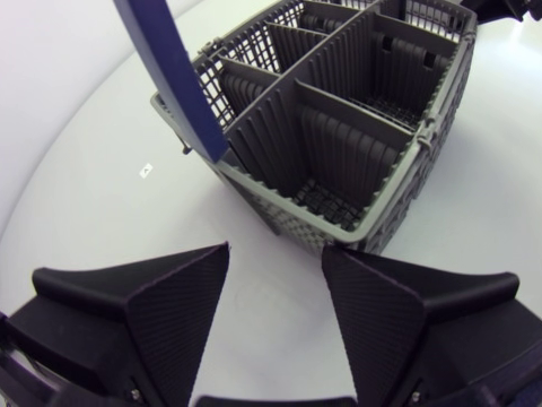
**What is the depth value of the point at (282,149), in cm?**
16.9 cm

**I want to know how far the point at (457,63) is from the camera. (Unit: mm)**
106 mm

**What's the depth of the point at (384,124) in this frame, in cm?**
12.0 cm

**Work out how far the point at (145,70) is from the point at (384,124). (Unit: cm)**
46.8 cm

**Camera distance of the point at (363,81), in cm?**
20.3 cm

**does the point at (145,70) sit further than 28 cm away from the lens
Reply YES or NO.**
YES

